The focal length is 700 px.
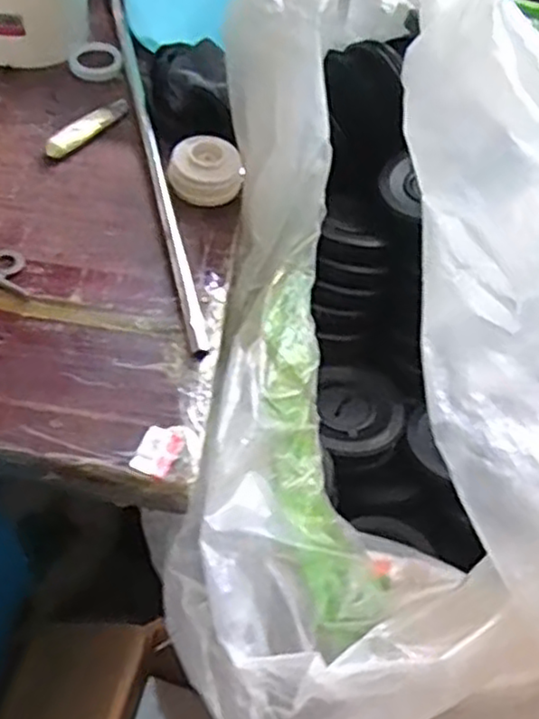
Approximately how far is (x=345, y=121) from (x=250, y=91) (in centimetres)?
21.2

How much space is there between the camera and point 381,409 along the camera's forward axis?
75.4cm

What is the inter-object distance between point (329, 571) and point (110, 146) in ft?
1.297

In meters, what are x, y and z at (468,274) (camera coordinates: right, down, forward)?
(0.133, -0.059, 0.485)

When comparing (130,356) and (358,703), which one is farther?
(130,356)

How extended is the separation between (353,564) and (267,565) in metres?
0.066

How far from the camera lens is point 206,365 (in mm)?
524

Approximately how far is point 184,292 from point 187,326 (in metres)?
0.030

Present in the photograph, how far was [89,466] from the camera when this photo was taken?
474mm

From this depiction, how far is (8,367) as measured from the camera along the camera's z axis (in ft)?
1.629

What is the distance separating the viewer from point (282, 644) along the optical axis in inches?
18.41

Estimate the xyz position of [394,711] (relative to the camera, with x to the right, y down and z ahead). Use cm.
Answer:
(6.9, 19.8, 42.7)

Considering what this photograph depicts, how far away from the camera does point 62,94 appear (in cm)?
62.3

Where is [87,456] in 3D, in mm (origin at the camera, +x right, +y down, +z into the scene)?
(-125, 66, 474)

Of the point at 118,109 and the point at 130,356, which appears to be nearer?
the point at 130,356

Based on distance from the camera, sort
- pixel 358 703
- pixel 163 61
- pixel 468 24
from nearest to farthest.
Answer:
pixel 358 703
pixel 468 24
pixel 163 61

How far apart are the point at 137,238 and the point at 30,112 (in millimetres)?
167

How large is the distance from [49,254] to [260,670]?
1.098 ft

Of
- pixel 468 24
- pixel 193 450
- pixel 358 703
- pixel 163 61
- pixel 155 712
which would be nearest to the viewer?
pixel 358 703

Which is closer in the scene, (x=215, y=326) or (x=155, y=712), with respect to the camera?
(x=215, y=326)

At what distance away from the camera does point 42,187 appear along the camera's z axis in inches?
22.65

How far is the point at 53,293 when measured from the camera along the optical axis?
1.732 feet

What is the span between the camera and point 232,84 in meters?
0.579
